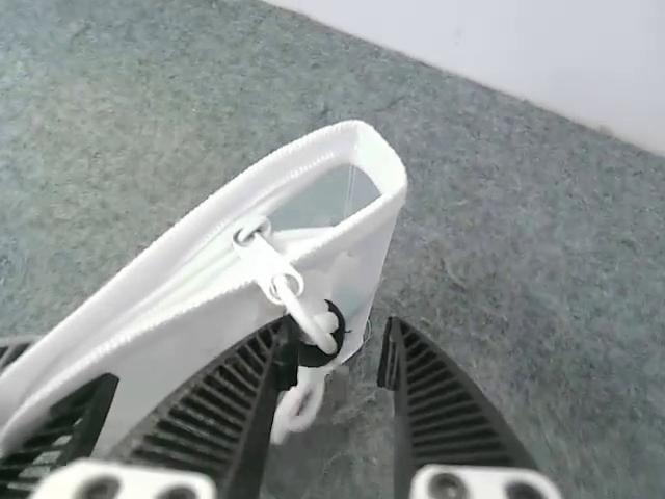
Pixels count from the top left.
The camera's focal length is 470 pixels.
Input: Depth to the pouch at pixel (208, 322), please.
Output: ~14.5 cm
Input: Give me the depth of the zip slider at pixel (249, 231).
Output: ~15.8 cm
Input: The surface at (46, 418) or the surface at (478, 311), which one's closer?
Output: the surface at (46, 418)
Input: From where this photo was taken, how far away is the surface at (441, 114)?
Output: ~42.3 cm
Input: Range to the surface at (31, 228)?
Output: ~37.3 cm
